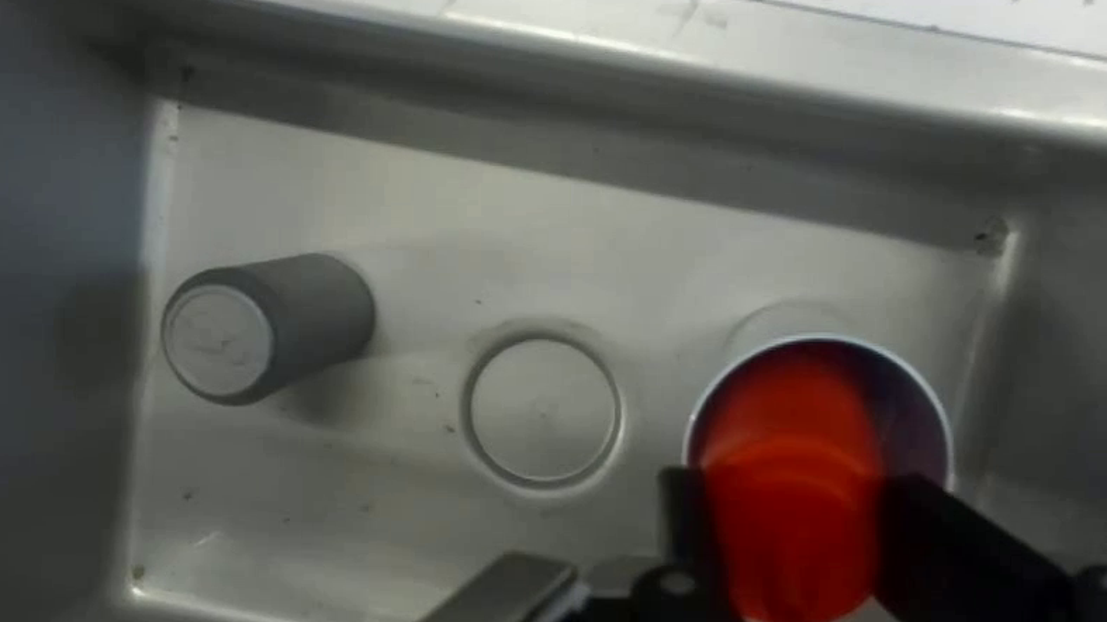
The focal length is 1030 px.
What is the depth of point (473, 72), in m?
0.23
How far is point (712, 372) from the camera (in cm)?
25.7
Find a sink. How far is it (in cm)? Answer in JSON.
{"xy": [583, 13], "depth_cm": 17.5}
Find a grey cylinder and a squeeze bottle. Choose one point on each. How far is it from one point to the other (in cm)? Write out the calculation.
Grey cylinder: pixel (267, 328), depth ≈ 20.4 cm
Squeeze bottle: pixel (792, 531), depth ≈ 16.4 cm
Gap in the image plane ≈ 10.4 cm
Depth gap = 20.4 − 16.4 = 4.0 cm
Total distance = √(gap in the image plane² + depth gap²) = √(10.4² + 4.0²) = 11.1 cm
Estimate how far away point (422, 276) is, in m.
0.26
